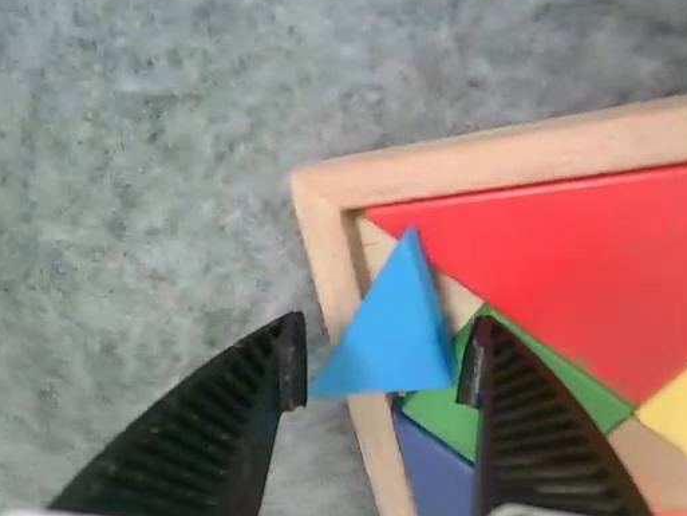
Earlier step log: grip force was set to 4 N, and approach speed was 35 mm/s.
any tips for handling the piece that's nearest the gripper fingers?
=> Keep the grip light and turn the piece to line up with its gap before lowering it, so it doesn't catch on the frame.
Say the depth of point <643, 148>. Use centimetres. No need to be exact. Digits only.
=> 11
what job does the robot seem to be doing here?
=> It looks like it's putting together or taking apart a tangram-style shape puzzle.
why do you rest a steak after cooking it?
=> Resting lets the juices settle and redistribute, so less runs out when you cut it.
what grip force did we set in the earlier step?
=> The grip force was set to 4 N.
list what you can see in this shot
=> Two black ridged gripper fingers, a light wooden frame, blue, red, green, dark blue and yellow puzzle pieces, and a mottled grey-green surface.
